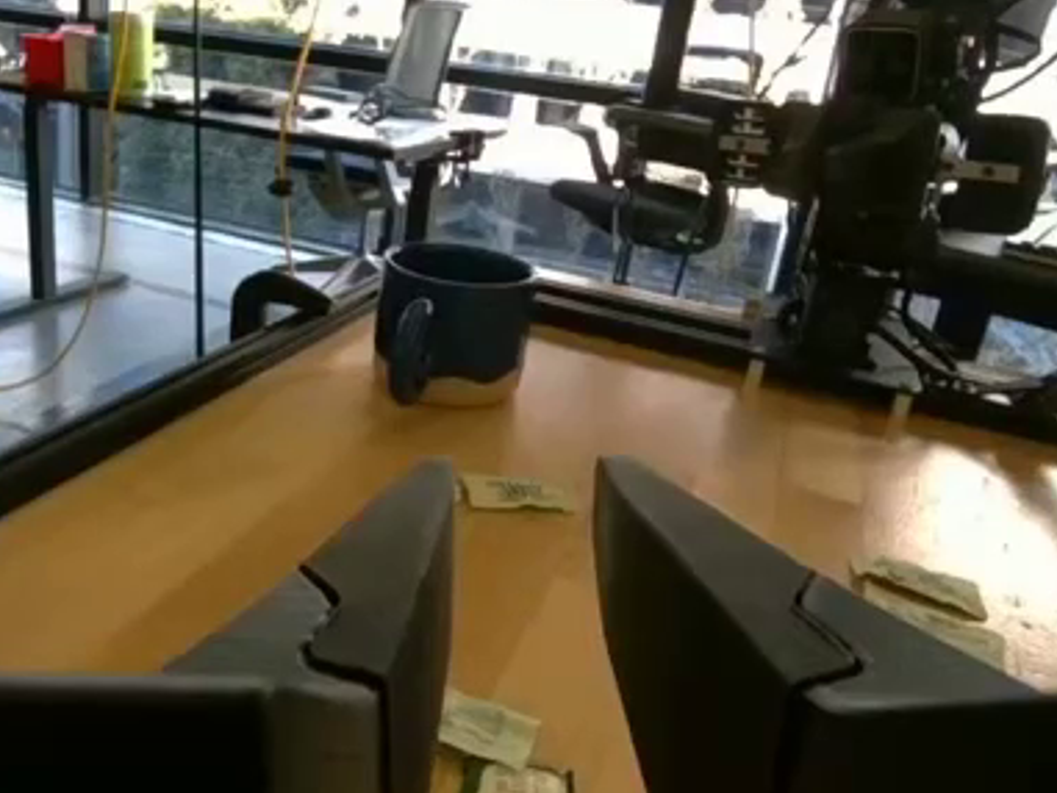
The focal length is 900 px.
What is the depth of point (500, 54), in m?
3.260
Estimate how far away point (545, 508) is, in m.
0.489
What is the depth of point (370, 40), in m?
3.403
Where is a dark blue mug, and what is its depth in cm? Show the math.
Pixel: (453, 309)
Edges: (378, 323), (528, 323)
Apparent span = 528 - 378 = 150 px
Actual span ≈ 9.9 cm
Distance = focal length × actual span / apparent span = 900 × 9.9 / 150 = 59.4 cm
